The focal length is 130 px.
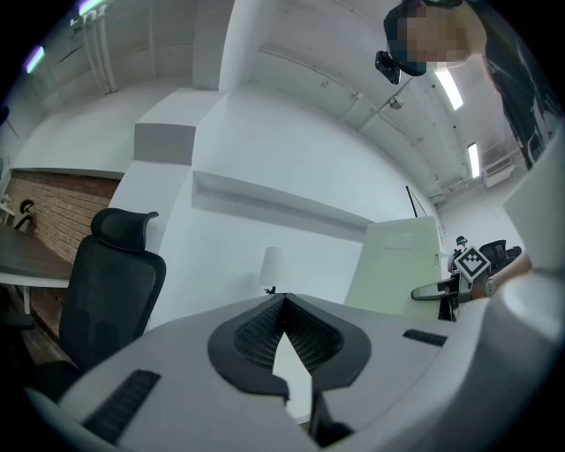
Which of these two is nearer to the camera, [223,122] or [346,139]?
[223,122]

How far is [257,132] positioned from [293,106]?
902 millimetres

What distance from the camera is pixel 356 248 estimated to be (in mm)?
1101

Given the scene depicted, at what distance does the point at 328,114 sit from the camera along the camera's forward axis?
160.7 cm

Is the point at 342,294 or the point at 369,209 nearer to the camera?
the point at 342,294

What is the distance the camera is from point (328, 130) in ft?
4.499

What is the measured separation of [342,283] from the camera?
92.9 cm

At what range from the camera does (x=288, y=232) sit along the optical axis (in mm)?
898

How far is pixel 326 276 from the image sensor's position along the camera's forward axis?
0.898 m

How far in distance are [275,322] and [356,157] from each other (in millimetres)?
1802

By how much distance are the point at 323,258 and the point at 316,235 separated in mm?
178

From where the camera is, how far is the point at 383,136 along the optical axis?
178.7 cm

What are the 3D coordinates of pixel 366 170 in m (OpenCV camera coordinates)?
(0.997, -0.665, 1.374)

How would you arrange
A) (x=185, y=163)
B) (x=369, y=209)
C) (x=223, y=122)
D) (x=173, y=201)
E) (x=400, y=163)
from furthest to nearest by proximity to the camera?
(x=400, y=163) → (x=369, y=209) → (x=223, y=122) → (x=185, y=163) → (x=173, y=201)

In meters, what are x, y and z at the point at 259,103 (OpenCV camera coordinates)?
(-0.243, -1.274, 1.080)

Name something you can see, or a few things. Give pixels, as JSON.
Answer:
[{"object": "folder", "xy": [400, 264]}]

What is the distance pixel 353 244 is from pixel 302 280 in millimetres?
606

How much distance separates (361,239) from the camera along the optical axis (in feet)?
3.826
